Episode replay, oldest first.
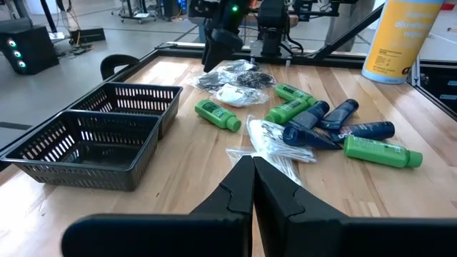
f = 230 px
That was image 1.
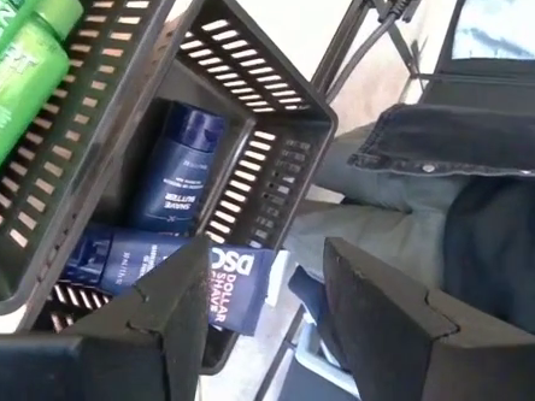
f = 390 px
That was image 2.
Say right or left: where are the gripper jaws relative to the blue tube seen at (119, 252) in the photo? right
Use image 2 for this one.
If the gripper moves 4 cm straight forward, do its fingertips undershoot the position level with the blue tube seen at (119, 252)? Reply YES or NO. YES
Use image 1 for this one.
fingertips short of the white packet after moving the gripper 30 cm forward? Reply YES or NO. NO
